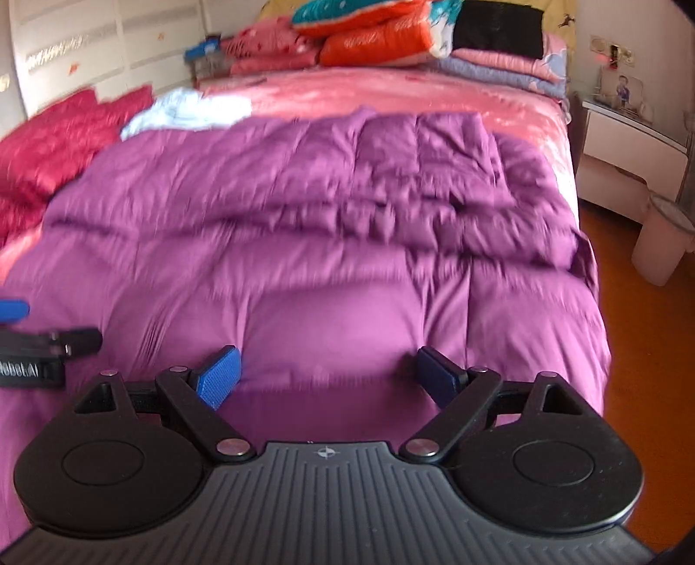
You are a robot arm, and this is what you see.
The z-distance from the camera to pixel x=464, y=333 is 16.2 cm.
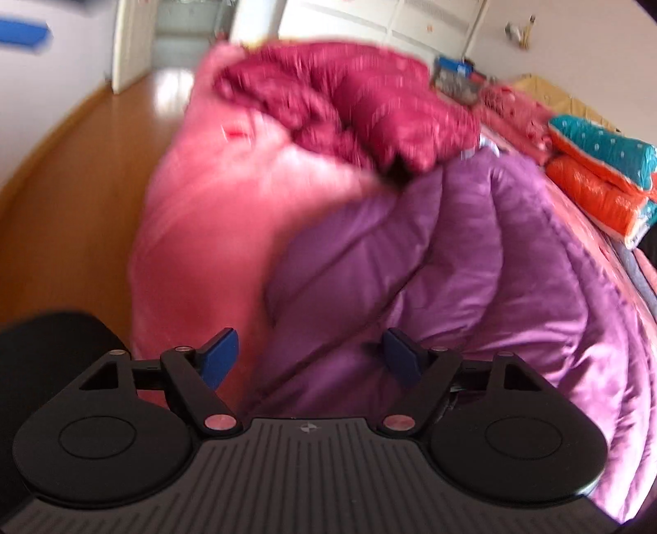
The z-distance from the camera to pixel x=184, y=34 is 207.4 cm.
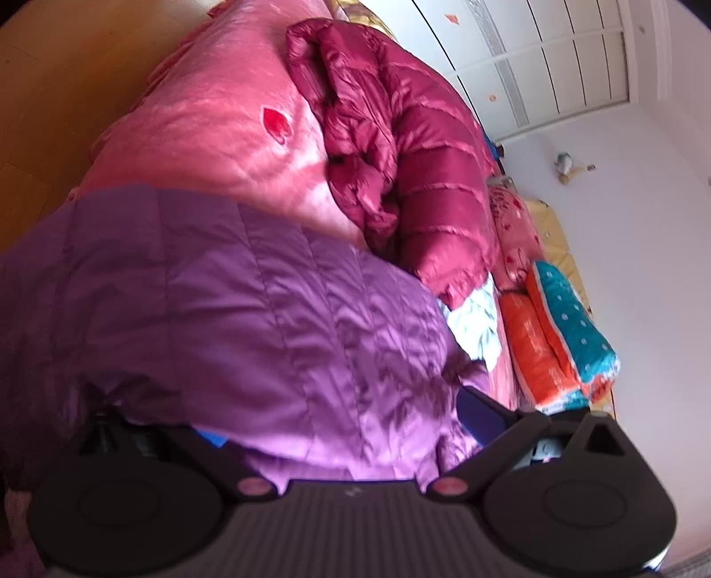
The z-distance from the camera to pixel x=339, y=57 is 24.3 cm.
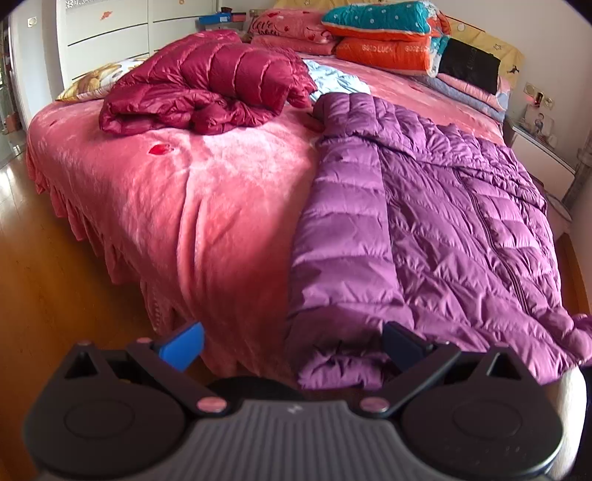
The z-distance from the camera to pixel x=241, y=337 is 28.4 cm.
